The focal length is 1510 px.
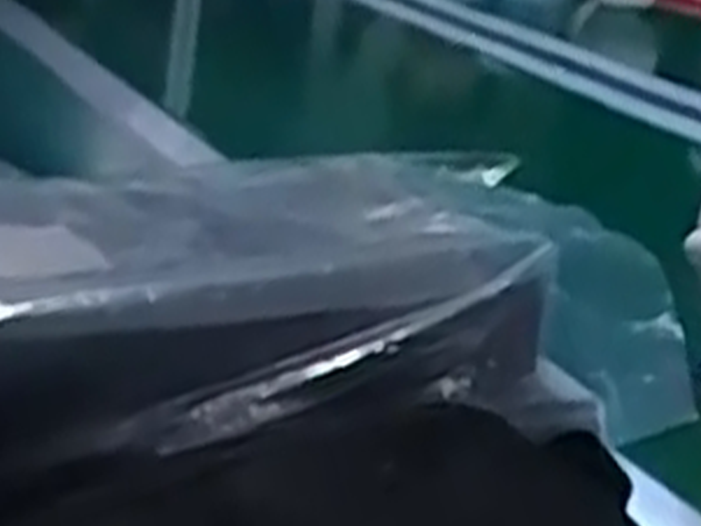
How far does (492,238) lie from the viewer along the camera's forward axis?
1.647 feet

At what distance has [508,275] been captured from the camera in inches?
19.81

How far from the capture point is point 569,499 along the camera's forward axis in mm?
409

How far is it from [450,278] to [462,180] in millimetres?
102

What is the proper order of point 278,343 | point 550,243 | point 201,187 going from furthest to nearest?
point 201,187 → point 550,243 → point 278,343

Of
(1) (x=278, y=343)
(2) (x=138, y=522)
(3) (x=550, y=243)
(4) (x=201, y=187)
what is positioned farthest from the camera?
(4) (x=201, y=187)

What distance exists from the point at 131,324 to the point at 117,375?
0.057 ft

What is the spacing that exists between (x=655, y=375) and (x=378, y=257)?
0.374ft

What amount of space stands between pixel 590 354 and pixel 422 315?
8.1 centimetres

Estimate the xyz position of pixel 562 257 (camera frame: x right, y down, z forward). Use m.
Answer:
(0.073, -0.002, 0.517)

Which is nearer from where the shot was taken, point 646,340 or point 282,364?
point 282,364

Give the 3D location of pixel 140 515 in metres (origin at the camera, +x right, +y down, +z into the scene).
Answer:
(-0.058, 0.070, 0.422)

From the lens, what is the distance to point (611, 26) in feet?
5.99

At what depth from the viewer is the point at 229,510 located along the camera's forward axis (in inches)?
16.71

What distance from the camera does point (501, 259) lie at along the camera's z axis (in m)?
0.50

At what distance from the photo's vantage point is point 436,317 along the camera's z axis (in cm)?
48.4

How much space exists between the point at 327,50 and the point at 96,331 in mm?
2571

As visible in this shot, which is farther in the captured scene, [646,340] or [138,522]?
[646,340]

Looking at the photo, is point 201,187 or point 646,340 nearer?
point 646,340

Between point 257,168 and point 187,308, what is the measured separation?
16.9 centimetres

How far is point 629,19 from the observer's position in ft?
6.00

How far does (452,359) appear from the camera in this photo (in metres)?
0.49

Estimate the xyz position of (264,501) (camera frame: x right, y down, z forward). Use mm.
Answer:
(-24, 66, 419)
